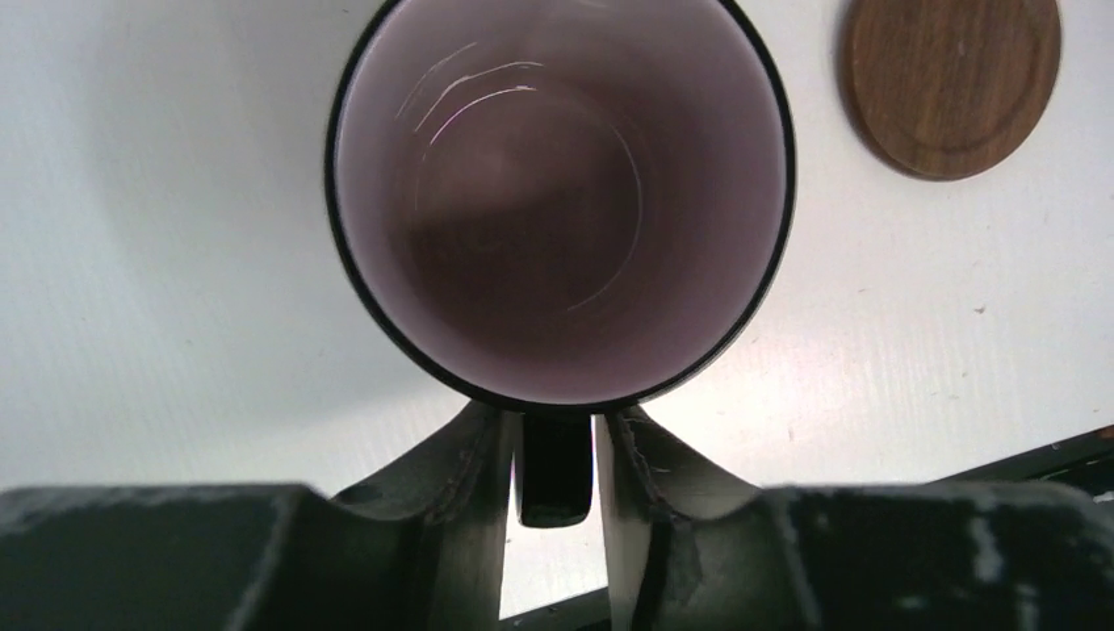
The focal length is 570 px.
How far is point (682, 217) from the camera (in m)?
0.151
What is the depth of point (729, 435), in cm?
22.2
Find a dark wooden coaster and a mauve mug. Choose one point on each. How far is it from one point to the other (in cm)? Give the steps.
Dark wooden coaster: at (949, 69), depth: about 21.0 cm
Mauve mug: at (558, 158), depth: about 18.0 cm
Gap in the image plane: about 15.3 cm
Depth gap = 21.0 - 18.0 = 3.0 cm
Distance = sqrt(gap in the image plane^2 + depth gap^2) = sqrt(15.3^2 + 3.0^2) = 15.6 cm
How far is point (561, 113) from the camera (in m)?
0.175
